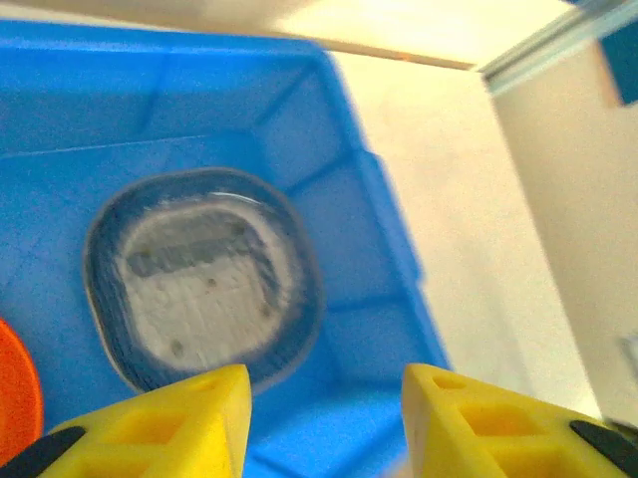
**To look directly at the orange plate @ x=21, y=393, should a person sharing the camera's viewpoint turn left or right?
A) left B) right**
A) left

**Suppose the plastic bin @ x=105, y=107 gets bumped rightward in the photo. Does that move it toward the centre?
A) no B) yes**
B) yes

